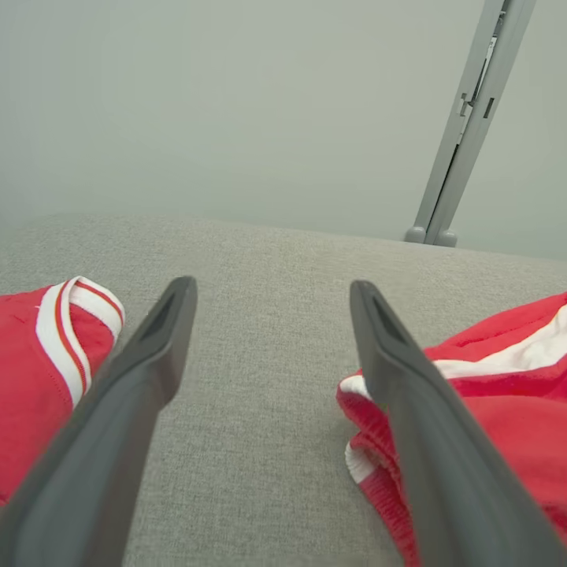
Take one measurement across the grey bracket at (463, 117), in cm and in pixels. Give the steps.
Actual size: about 7.3 cm
Edges: (450, 113), (488, 126)
Apparent size = sqrt((488 - 450)^2 + (126 - 113)^2) = 40 px
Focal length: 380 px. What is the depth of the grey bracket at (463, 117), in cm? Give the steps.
Distance from the camera = focal length * actual size / apparent size = 380 * 7.3 / 40 = 69.3 cm
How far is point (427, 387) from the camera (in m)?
0.071
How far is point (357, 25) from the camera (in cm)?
61.4
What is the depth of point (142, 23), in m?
0.631
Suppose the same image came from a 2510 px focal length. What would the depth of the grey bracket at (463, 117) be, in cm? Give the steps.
Distance from the camera = focal length * actual size / apparent size = 2510 * 7.3 / 40 = 458.1 cm
